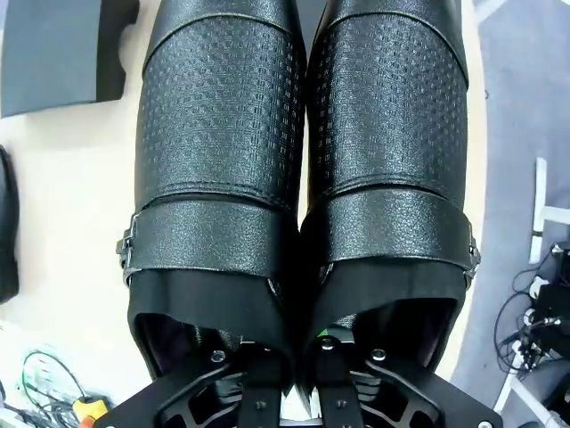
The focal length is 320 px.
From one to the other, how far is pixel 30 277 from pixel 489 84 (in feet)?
5.43

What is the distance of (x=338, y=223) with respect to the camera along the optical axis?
0.10m

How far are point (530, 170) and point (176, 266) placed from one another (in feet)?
5.17

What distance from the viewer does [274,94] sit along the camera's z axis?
10.8cm

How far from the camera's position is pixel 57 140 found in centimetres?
39.6

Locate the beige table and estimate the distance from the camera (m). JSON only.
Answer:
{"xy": [62, 224], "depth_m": 0.408}

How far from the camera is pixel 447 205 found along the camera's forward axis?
97mm

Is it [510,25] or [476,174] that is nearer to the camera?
[476,174]

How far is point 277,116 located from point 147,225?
58mm

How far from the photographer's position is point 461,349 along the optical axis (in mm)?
1278

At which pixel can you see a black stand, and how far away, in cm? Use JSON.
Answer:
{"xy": [53, 53], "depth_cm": 30.2}

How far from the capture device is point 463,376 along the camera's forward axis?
129.3cm

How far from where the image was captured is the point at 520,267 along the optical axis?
120.0 centimetres

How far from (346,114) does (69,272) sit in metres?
0.48

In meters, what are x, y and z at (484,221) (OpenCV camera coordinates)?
(0.852, 0.005, 1.201)

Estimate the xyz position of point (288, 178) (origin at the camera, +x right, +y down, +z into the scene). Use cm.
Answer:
(0.1, -1.4, 11.1)

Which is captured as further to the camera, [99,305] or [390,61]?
[99,305]

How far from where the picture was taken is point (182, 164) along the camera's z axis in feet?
0.33

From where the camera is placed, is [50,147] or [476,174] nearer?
[476,174]
